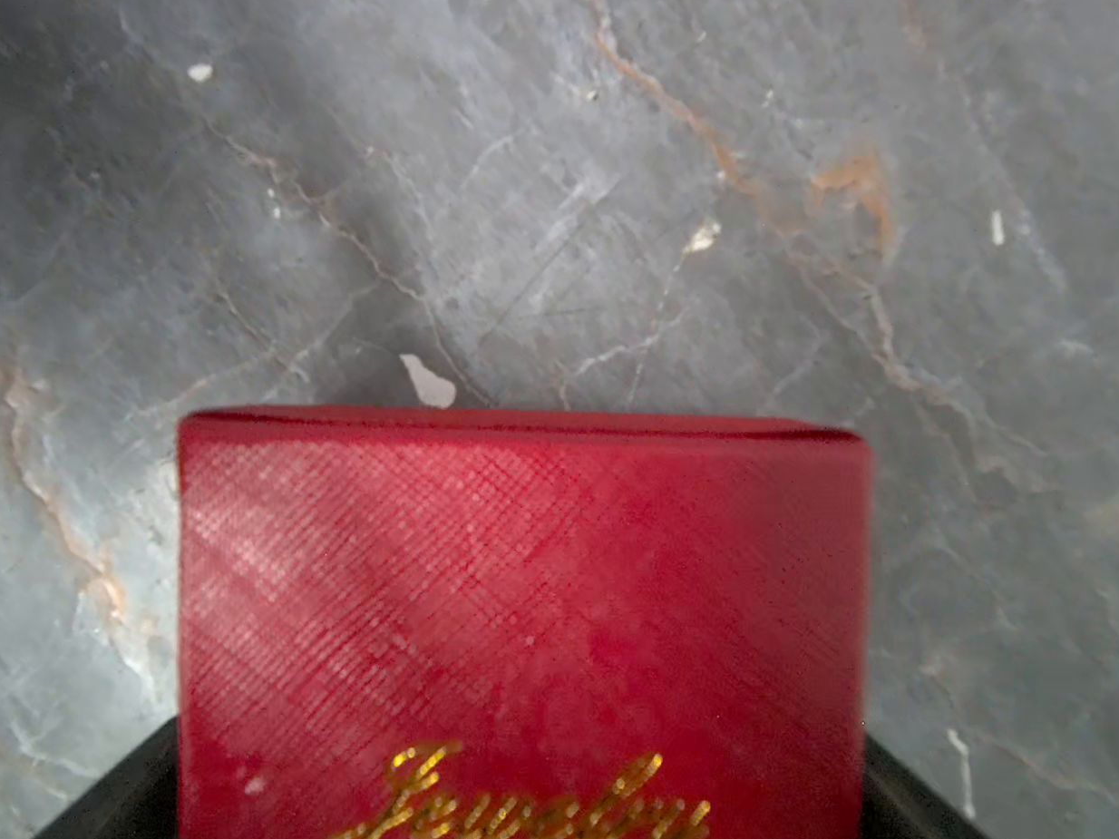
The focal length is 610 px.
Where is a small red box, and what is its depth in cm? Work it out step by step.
Location: (523, 628)
Edge pixels: (181, 673), (861, 673)
Apparent size = 861 - 181 = 680 px
Actual size ~ 8.0 cm
Depth = focal length * actual size / apparent size = 610 * 8.0 / 680 = 7.2 cm
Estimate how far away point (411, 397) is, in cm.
10.8
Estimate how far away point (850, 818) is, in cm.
7.3
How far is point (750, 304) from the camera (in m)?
0.11
